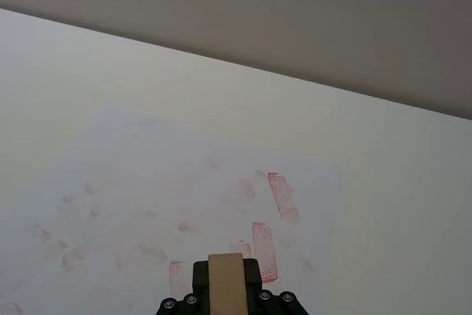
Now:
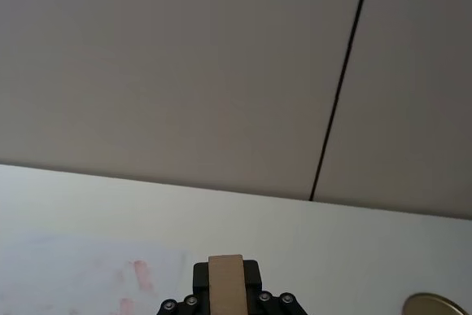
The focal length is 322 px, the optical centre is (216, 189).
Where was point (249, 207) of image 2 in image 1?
[430, 125]
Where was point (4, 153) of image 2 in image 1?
[89, 8]
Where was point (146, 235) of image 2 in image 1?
[281, 139]
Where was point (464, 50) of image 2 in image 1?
out of view
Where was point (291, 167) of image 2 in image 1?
out of view
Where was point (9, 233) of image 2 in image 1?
[94, 107]
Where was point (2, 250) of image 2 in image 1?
[86, 127]
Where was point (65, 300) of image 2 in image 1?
[172, 209]
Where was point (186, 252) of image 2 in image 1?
[343, 173]
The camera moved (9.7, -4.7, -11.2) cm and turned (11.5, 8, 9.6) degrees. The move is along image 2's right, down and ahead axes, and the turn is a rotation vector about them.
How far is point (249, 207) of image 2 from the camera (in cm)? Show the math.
In image 1: (430, 125)
Lens distortion: small
With the camera's turn undone = (430, 125) rotated by (-11.5, -8, -9.6) degrees = (359, 165)
Disparity in x = 359 − 249 = 110 px
Pixels from centre = 359 − 216 = 143 px
Depth = (focal length × move right − pixels from centre × move ahead) / disparity = (322 × 9.7 − 143 × (-11.2)) / 110 = (3123.4 − (-1601.6)) / 110 = 4725 / 110 = 43.0 cm
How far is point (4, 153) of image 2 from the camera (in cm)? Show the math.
In image 1: (89, 8)
Lens distortion: small
With the camera's turn undone = (89, 8) rotated by (-11.5, -8, -9.6) degrees = (23, 102)
Disparity in y = 102 − 153 = -51 px
Pixels from centre = 102 − 189 = -87 px
Depth = (focal length × move down − pixels from centre × move ahead) / disparity = (322 × (-4.7) − (-87) × (-11.2)) / (-51) = (-1513.4 − 974.4) / (-51) = -2487.8 / (-51) = 48.8 cm
